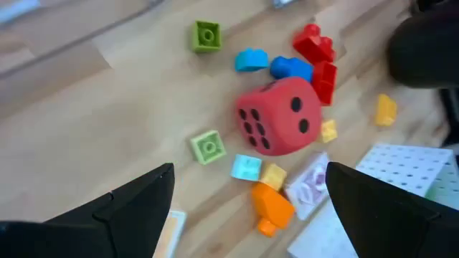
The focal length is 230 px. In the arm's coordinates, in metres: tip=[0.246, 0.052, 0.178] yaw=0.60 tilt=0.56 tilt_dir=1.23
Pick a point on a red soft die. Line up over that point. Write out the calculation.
Red soft die: pixel (277, 110)
Going straight down, the gripper lands at: (168, 143)
Error right in the image ~ 0.104 m
Error up in the image ~ 0.038 m
Image right, in the arm's axes = (cos(yaw), sin(yaw)) = (cos(0.60), sin(0.60)) = (0.825, 0.565)
Image up, in the arm's axes = (-sin(yaw), cos(yaw)) = (-0.565, 0.825)
Move = error right * image right + error up * image up = 0.104 * (0.825, 0.565) + 0.038 * (-0.565, 0.825) = (0.064, 0.090) m
Target = tip + move = (0.246, 0.052) + (0.064, 0.090) = (0.310, 0.142) m
Length of the move = sqrt(0.064**2 + 0.090**2) = 0.110 m
Already lined up (within 0.02 m)? 0.110 >= 0.02, so no
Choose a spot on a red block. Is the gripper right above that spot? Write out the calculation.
Red block: pixel (313, 45)
Going straight down, the gripper lands at: (168, 143)
Error right in the image ~ 0.210 m
Error up in the image ~ 0.140 m
Image right, in the arm's axes = (cos(yaw), sin(yaw)) = (cos(0.60), sin(0.60)) = (0.825, 0.565)
Image up, in the arm's axes = (-sin(yaw), cos(yaw)) = (-0.565, 0.825)
Move = error right * image right + error up * image up = 0.210 * (0.825, 0.565) + 0.140 * (-0.565, 0.825) = (0.094, 0.234) m
Target = tip + move = (0.246, 0.052) + (0.094, 0.234) = (0.340, 0.286) m
Length of the move = sqrt(0.094**2 + 0.234**2) = 0.252 m
Lined up (within 0.02 m)? 0.252 >= 0.02, so no
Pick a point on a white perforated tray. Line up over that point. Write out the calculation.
White perforated tray: pixel (418, 168)
Going straight down, the gripper lands at: (168, 143)
Error right in the image ~ 0.370 m
Error up in the image ~ -0.049 m
Image right, in the arm's axes = (cos(yaw), sin(yaw)) = (cos(0.60), sin(0.60)) = (0.825, 0.565)
Image up, in the arm's axes = (-sin(yaw), cos(yaw)) = (-0.565, 0.825)
Move = error right * image right + error up * image up = 0.370 * (0.825, 0.565) + (-0.049) * (-0.565, 0.825) = (0.333, 0.169) m
Target = tip + move = (0.246, 0.052) + (0.333, 0.169) = (0.579, 0.221) m
Length of the move = sqrt(0.333**2 + 0.169**2) = 0.373 m
Already lined up (within 0.02 m)? 0.373 >= 0.02, so no
